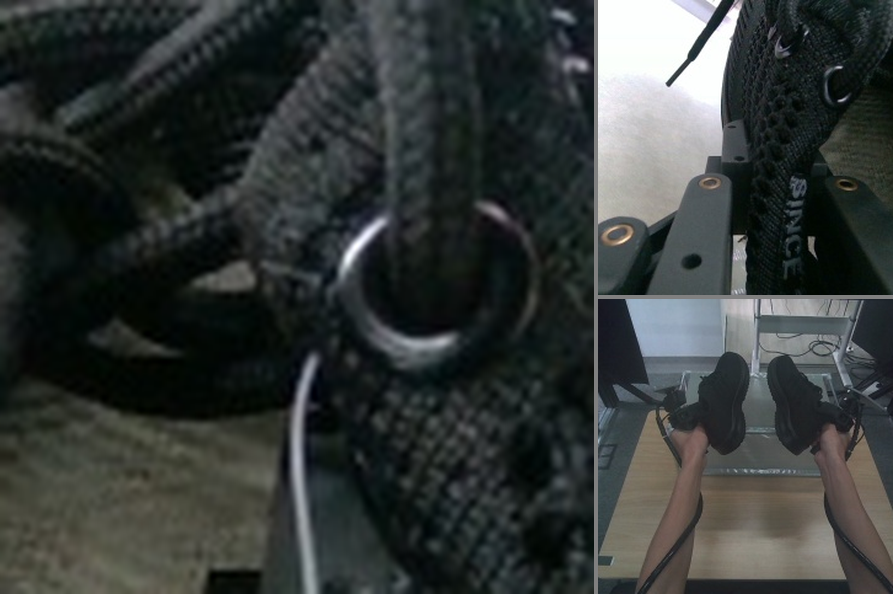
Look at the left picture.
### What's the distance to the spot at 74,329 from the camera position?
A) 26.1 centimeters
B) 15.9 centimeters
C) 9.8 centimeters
C)

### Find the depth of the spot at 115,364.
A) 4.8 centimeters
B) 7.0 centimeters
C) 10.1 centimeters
C)

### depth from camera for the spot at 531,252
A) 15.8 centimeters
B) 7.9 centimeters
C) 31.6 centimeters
B)

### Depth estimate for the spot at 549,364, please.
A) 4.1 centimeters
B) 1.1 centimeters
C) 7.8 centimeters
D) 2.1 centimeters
C)

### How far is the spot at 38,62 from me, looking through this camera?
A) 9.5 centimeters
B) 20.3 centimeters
A)

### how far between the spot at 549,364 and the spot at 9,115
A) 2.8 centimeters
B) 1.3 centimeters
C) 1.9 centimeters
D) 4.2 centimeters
D)

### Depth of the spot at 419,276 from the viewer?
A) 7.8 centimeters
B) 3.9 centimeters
A)

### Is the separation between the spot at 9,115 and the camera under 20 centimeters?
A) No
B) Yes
B)

